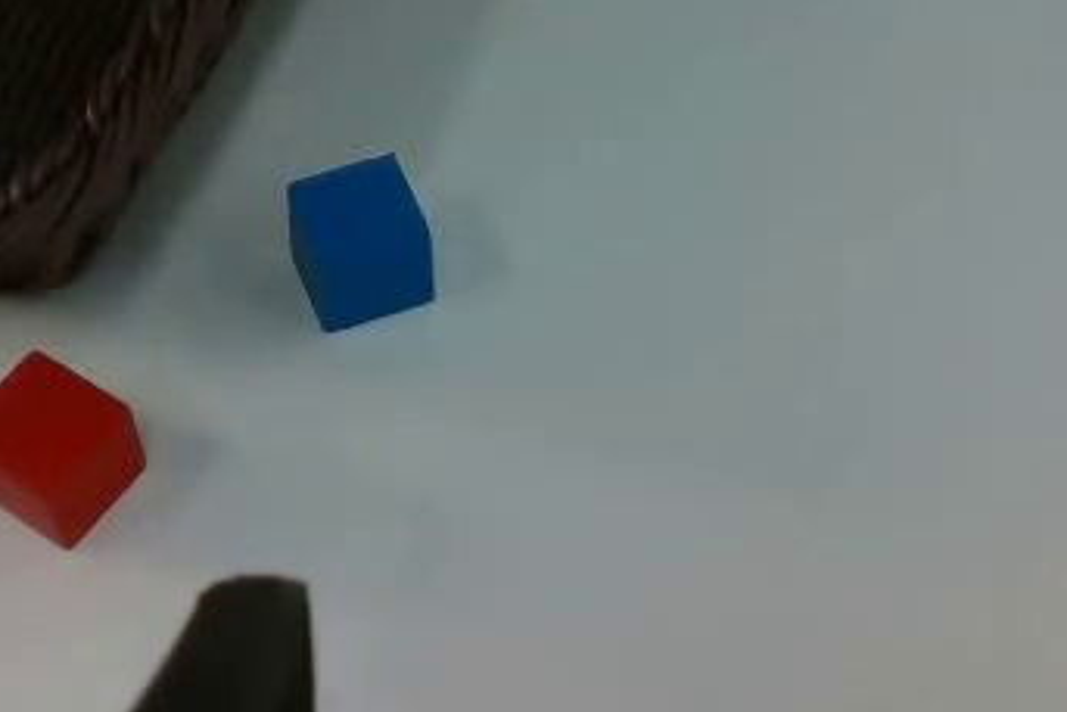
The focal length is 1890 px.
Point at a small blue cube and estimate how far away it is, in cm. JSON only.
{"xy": [359, 244], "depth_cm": 46.2}
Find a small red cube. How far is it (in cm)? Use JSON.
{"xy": [48, 449], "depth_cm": 43.0}
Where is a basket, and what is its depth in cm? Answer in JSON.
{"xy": [181, 60], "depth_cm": 48.0}
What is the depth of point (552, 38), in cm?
54.4
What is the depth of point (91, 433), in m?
0.433
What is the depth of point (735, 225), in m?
0.497
